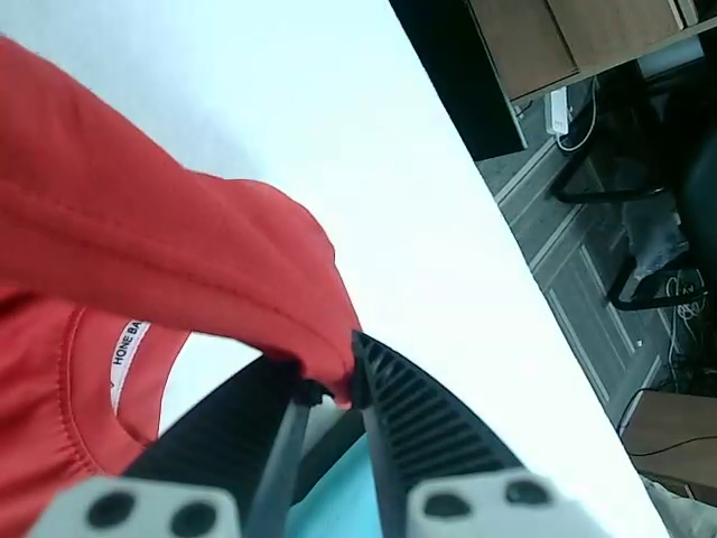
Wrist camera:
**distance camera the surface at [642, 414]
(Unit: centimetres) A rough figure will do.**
~167 centimetres.

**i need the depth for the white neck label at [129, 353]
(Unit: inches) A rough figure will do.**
~8 inches.

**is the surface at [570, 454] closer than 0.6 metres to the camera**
Yes.

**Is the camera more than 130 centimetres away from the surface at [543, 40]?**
No.

